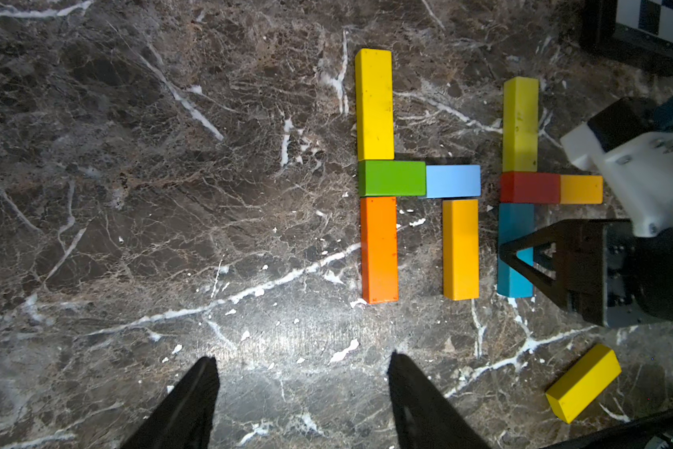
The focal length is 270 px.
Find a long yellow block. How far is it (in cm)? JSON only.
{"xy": [460, 210], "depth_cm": 25.9}
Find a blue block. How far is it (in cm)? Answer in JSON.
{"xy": [452, 180], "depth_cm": 25.7}
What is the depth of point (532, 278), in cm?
24.0
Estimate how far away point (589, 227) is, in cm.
18.6
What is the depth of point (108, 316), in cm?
20.9
